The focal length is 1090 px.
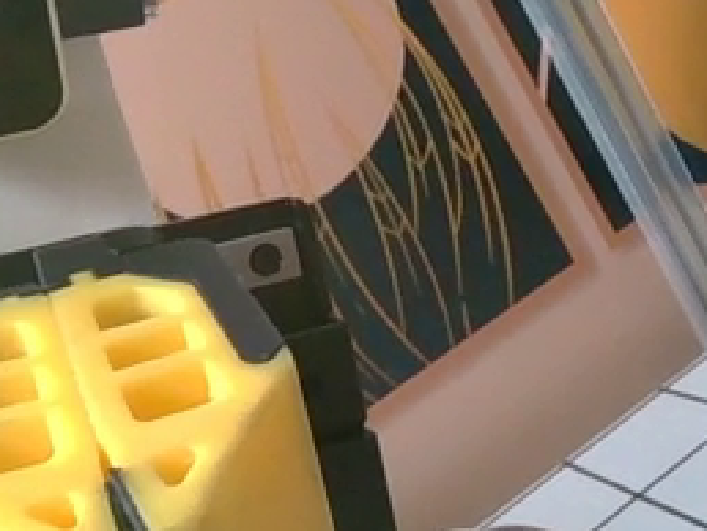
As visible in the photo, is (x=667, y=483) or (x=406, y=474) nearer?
(x=667, y=483)

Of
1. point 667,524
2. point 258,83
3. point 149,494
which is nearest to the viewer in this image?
point 149,494

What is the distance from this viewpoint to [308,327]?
19.7 cm

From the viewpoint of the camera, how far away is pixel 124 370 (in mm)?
129

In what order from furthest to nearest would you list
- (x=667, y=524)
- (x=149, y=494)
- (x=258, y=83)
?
(x=258, y=83)
(x=667, y=524)
(x=149, y=494)

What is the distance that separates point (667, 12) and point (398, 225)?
0.827 feet

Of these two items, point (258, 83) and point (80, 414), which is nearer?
point (80, 414)

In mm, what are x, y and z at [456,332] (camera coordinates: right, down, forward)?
(82, 55, 878)

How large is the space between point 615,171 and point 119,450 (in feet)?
2.76

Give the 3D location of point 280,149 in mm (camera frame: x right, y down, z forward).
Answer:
(-56, -87, 828)

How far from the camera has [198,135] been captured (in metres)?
0.81

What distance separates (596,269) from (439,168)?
0.534 feet

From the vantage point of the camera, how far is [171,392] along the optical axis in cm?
12.8

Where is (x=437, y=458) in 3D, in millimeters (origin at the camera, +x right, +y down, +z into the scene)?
(67, 158, 876)

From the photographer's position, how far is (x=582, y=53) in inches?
34.52

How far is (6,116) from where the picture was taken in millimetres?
165

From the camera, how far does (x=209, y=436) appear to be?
0.377ft

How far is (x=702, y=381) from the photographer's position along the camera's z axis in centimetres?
84.0

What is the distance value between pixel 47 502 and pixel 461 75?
0.79 m

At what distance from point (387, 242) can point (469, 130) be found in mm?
112

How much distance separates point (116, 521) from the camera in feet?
0.35

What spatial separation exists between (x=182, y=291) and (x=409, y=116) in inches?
28.57
